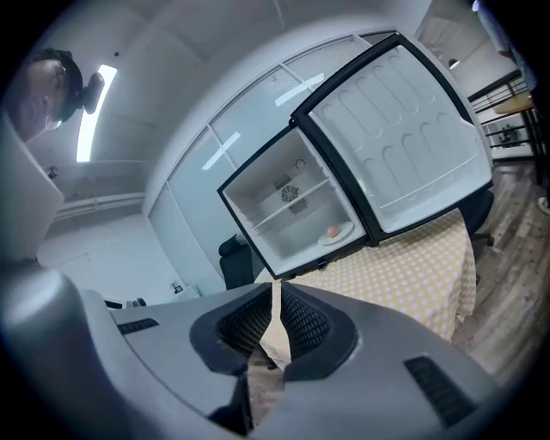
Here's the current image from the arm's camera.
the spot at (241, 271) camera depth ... 1.2 m
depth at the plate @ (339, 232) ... 0.5 m
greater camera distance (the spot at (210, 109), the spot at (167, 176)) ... the spot at (167, 176)
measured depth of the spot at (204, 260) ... 1.7 m
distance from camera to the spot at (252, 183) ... 0.6 m
